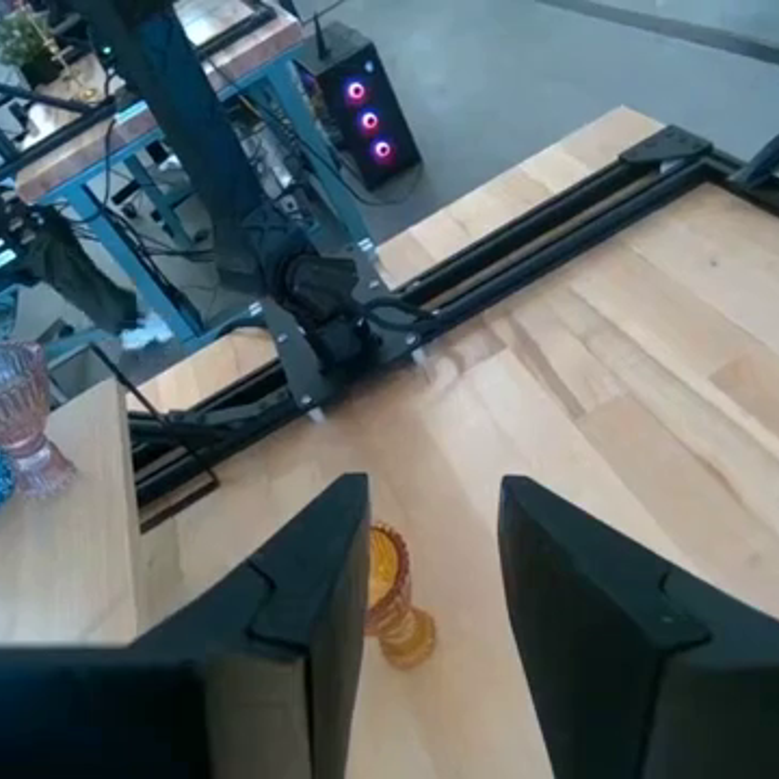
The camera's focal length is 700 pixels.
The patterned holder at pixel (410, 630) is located 34.9 cm from the end effector's fingertips.
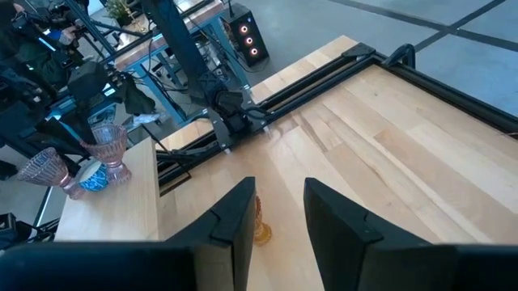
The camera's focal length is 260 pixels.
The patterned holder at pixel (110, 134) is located 42.1 cm from the end effector's fingertips.
